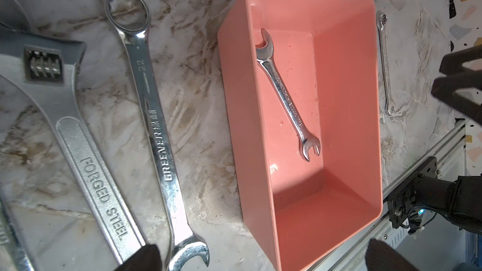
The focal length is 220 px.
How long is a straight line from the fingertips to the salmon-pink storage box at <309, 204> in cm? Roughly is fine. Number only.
21
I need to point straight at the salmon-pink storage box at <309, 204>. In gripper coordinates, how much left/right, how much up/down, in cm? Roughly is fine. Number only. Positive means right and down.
[6, 13]
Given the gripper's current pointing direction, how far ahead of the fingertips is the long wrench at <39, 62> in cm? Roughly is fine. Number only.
9
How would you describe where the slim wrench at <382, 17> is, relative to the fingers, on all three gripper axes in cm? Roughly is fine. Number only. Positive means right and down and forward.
[21, -8, 36]
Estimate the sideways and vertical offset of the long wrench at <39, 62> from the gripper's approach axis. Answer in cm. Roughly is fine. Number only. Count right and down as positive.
[-15, -6]
